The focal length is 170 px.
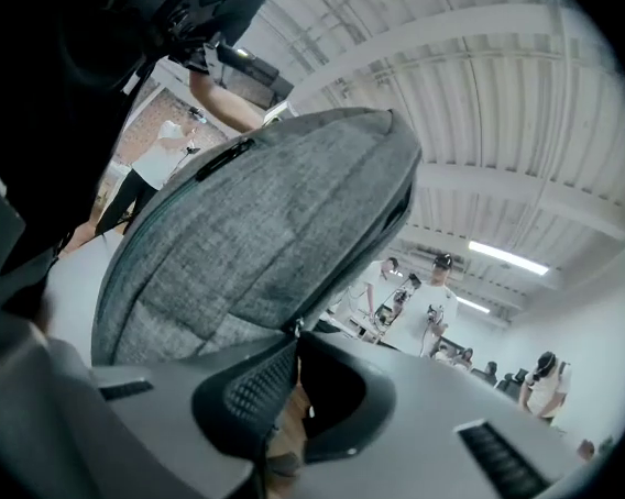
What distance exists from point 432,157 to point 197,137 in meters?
3.74

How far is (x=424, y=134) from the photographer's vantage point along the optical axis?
151.1 cm

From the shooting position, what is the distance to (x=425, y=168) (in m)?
1.83

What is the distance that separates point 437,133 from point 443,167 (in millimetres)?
442

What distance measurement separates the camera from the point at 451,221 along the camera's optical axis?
2.49m

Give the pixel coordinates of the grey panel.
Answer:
[256, 222]

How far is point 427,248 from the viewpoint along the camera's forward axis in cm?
371.1

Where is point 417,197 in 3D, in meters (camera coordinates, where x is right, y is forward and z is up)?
(1.781, 2.543, 0.874)

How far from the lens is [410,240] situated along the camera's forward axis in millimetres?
3318

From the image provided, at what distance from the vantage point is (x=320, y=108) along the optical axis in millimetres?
1893

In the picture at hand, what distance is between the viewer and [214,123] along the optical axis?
94.14 inches

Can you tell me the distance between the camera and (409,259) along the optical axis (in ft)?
13.06

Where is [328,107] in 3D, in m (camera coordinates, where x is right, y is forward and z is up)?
(0.244, 1.823, 1.879)
